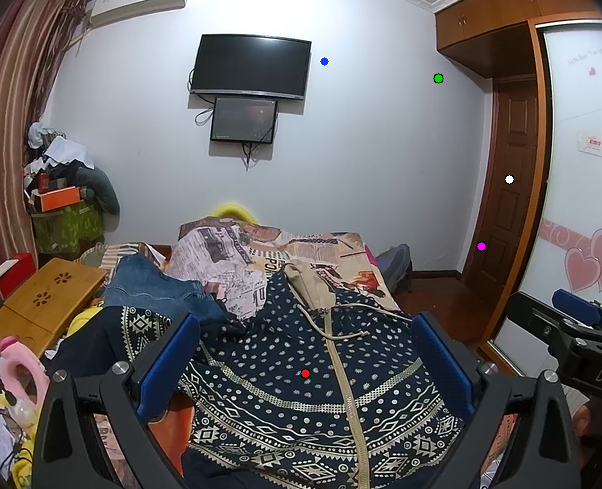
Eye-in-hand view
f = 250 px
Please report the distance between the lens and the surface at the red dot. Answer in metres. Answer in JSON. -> {"value_m": 0.39}
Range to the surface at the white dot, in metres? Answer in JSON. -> {"value_m": 1.52}
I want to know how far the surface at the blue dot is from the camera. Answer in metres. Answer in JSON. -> {"value_m": 1.38}
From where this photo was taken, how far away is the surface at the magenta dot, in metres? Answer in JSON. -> {"value_m": 1.87}
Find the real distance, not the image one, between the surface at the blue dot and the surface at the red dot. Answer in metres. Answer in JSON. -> {"value_m": 1.76}
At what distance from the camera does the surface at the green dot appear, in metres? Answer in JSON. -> {"value_m": 1.53}
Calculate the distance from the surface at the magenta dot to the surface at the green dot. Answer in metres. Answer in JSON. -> {"value_m": 1.51}
